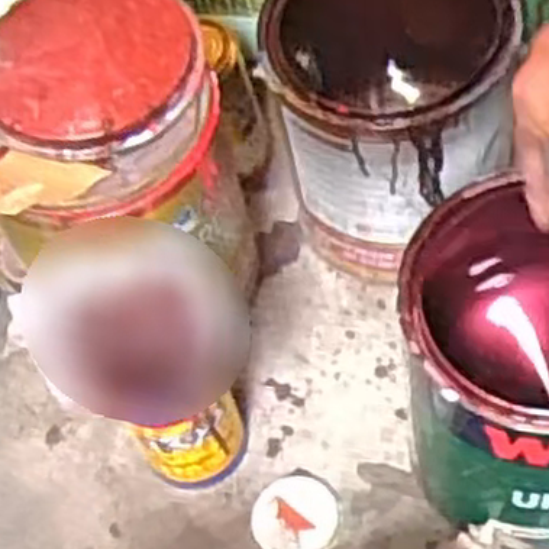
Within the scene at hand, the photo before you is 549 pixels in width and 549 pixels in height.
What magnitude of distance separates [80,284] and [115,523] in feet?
0.63

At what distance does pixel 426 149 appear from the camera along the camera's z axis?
66.7cm

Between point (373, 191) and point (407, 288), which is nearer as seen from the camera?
point (407, 288)

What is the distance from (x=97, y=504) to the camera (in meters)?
0.75

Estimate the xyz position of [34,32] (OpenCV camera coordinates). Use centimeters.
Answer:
(-14.5, -14.6, 66.7)

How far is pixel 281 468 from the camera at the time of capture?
75.1 centimetres

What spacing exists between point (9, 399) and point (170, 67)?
0.904 feet

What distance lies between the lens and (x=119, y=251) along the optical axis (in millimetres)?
641

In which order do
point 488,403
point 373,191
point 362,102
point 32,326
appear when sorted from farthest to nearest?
point 362,102, point 373,191, point 32,326, point 488,403

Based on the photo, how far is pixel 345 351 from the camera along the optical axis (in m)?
0.79

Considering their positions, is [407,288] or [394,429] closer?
[407,288]

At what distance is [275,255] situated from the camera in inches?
32.96

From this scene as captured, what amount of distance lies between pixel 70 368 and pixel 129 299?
5.3 cm

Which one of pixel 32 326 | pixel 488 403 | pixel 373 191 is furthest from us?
pixel 373 191

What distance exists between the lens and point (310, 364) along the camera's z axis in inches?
31.09

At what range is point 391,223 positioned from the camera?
726 mm

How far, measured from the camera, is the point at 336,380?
781mm

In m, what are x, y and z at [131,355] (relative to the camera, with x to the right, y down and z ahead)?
(-0.086, 0.049, 0.655)

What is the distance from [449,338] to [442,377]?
0.335 feet

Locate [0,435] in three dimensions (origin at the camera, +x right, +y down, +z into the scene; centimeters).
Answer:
(-19.2, 11.3, 76.9)

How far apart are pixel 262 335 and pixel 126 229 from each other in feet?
0.64

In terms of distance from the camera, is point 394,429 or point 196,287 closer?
point 196,287

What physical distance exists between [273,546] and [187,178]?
25.2 cm
